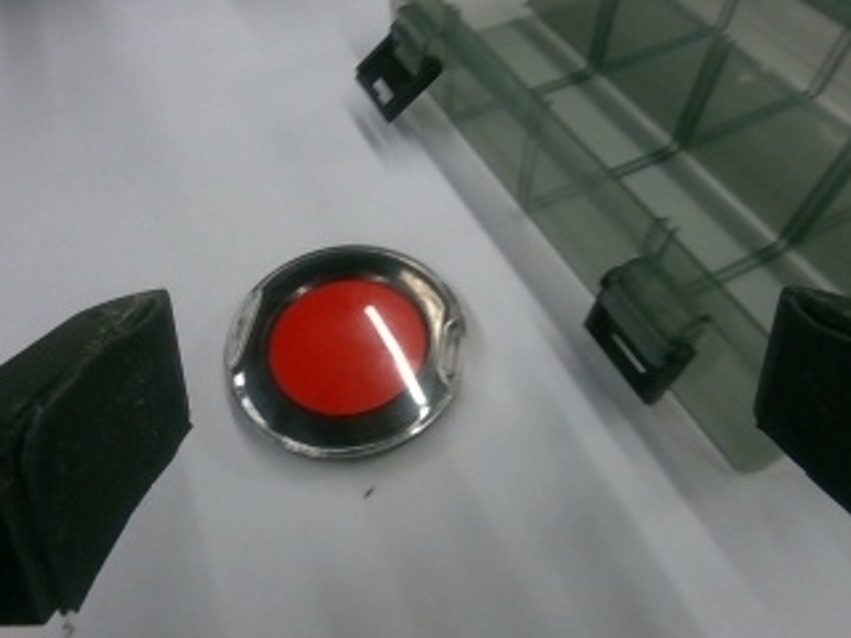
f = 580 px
The button measures fifty-nine millimetres across.
